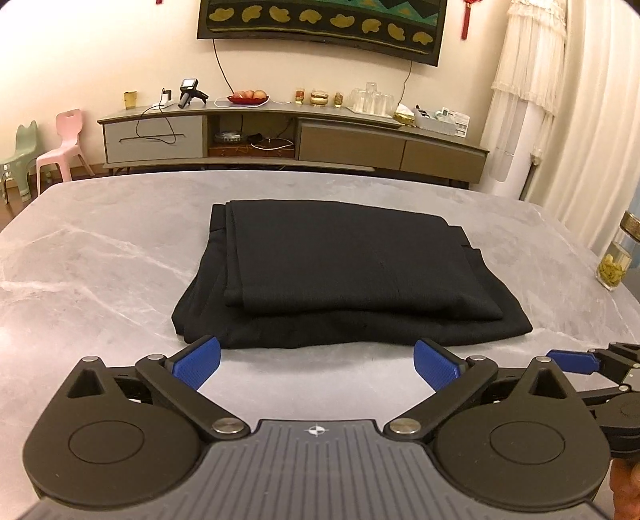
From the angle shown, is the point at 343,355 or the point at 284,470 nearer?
the point at 284,470

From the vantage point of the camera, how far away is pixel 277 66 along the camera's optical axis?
4.605 ft

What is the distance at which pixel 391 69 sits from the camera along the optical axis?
1.454m

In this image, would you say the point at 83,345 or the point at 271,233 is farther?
the point at 271,233

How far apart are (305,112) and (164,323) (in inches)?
55.10

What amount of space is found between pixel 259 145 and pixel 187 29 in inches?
34.17

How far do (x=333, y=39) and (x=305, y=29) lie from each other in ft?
0.535

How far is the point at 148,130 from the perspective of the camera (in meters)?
1.236

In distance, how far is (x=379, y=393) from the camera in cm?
20.7

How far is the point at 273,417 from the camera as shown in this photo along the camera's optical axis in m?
0.183

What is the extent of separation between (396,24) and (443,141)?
0.740m

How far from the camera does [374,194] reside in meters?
0.501

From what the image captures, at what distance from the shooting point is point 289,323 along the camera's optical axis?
232 mm

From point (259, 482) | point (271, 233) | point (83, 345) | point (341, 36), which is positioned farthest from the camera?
point (341, 36)

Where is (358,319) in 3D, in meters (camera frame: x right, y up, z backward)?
(0.034, -0.039, -0.229)

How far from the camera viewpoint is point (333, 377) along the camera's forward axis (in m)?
0.216

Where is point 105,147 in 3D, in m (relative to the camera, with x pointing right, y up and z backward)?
(-1.135, 0.660, -1.230)

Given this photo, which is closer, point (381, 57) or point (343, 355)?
point (343, 355)

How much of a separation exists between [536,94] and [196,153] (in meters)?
1.920

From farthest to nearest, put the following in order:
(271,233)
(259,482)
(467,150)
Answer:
(467,150)
(271,233)
(259,482)

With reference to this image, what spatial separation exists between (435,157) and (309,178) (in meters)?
1.269

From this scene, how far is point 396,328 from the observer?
236mm

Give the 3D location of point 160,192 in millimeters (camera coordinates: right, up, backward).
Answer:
(-254, 126, -435)
